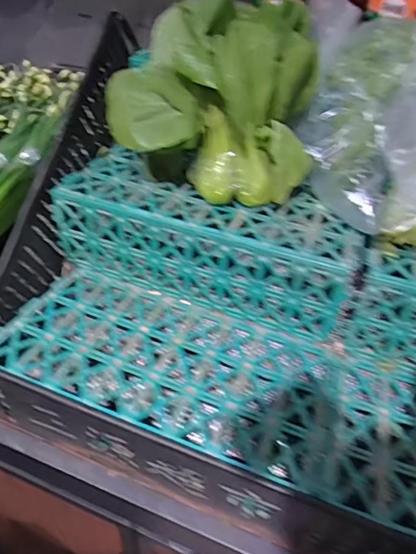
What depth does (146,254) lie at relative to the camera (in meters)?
0.56

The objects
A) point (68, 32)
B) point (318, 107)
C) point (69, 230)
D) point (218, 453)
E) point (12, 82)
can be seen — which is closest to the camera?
point (218, 453)

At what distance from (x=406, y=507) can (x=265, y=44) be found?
47.0 centimetres

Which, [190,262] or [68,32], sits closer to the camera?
[190,262]

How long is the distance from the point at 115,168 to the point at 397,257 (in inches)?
14.94

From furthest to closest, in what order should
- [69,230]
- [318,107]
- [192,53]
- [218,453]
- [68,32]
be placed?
[68,32]
[69,230]
[318,107]
[192,53]
[218,453]

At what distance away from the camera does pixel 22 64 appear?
784mm

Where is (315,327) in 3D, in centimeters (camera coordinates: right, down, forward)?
(12.9, 6.1, 53.6)

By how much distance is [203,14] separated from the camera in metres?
0.47

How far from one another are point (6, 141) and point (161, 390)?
49.3cm

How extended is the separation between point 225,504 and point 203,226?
0.29 m

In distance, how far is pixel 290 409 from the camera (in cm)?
46.0

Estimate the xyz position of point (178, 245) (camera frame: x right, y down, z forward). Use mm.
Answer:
(-35, -38, 526)

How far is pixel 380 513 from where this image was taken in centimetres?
37.3

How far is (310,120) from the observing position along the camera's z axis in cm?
53.1

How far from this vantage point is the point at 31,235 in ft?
1.84

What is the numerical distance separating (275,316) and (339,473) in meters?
0.20

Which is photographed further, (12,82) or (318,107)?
(12,82)

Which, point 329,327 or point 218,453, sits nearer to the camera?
point 218,453

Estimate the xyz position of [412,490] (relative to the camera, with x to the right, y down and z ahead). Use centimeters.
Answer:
(17.6, 18.4, 38.6)

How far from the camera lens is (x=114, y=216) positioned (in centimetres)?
53.3

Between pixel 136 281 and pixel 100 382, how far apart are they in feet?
0.57

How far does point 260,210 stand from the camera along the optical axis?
56.5 cm
